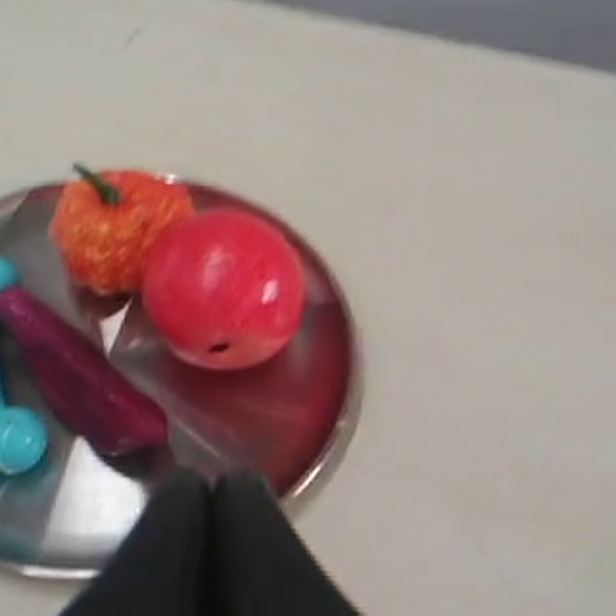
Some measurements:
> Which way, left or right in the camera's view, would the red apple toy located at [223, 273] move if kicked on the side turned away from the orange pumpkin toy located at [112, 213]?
left
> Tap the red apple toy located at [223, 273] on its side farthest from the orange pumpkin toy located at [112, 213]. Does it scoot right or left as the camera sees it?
left
